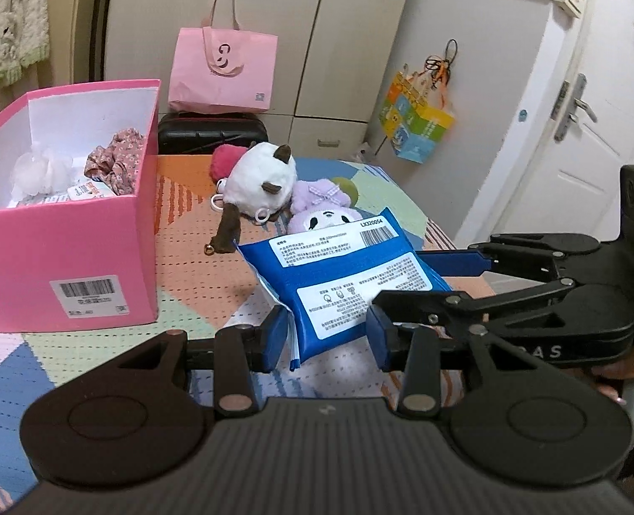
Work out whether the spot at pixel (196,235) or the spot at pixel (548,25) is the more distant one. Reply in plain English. The spot at pixel (548,25) is more distant.
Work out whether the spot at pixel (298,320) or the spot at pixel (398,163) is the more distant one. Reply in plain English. The spot at pixel (398,163) is more distant.
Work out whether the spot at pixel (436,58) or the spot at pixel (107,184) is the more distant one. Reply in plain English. The spot at pixel (436,58) is more distant.
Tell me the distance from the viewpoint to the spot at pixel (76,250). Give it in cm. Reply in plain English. The camera is 13.6 cm from the spot at pixel (76,250).
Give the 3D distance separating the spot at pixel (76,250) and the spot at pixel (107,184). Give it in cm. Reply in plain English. Close to 17.1 cm.
